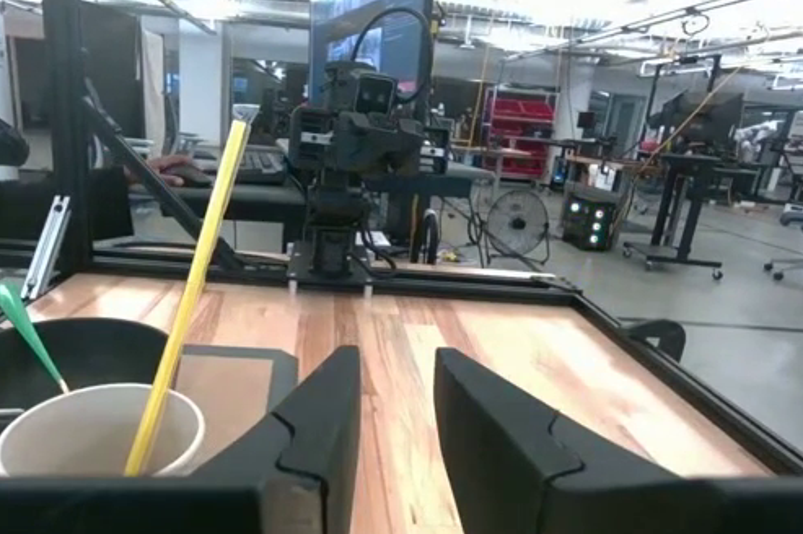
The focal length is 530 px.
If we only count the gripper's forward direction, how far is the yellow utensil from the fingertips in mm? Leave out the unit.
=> 106
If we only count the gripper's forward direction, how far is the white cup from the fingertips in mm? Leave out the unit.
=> 110
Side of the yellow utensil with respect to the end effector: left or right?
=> left
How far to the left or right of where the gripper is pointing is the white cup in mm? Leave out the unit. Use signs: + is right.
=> -145
